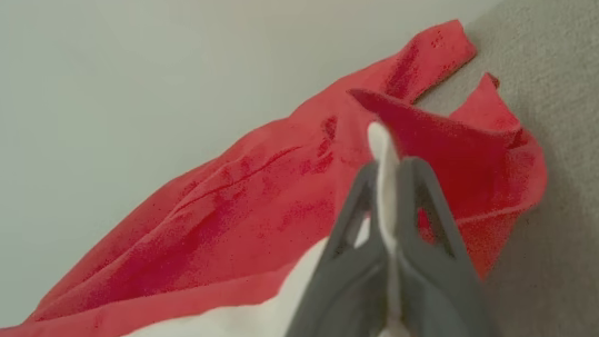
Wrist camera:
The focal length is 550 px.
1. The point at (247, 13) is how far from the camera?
about 48.1 cm
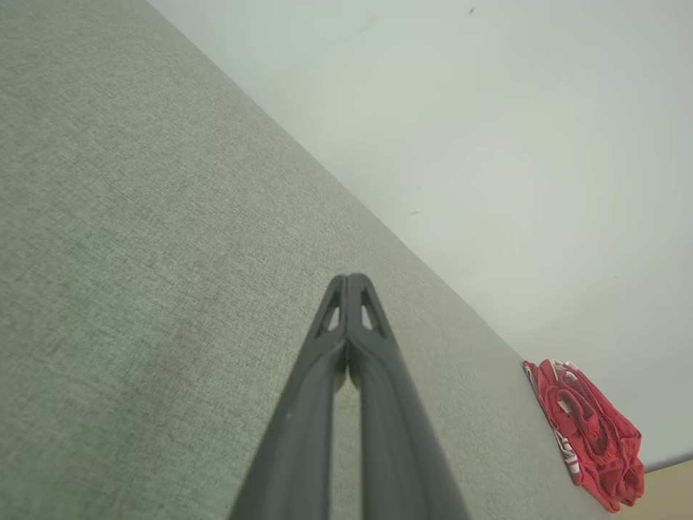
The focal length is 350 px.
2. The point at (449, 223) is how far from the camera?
about 66.2 cm
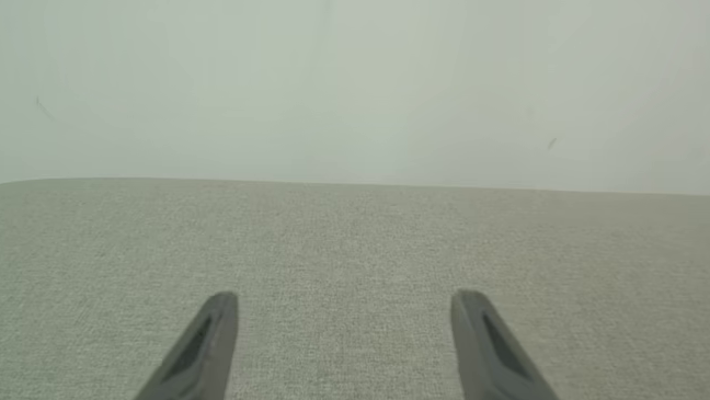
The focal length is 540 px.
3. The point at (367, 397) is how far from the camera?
about 23.4 cm
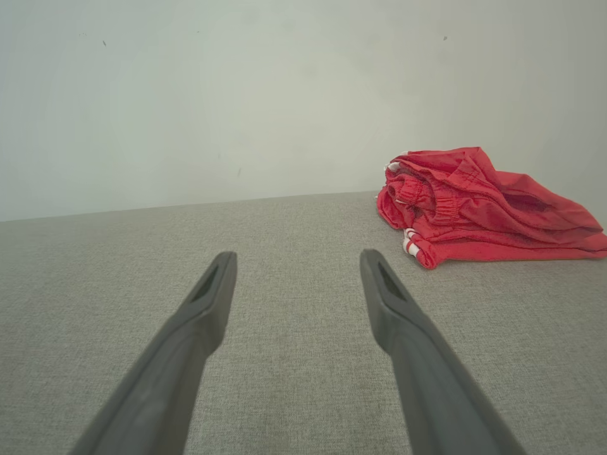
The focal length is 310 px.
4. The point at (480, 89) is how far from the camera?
about 57.1 cm
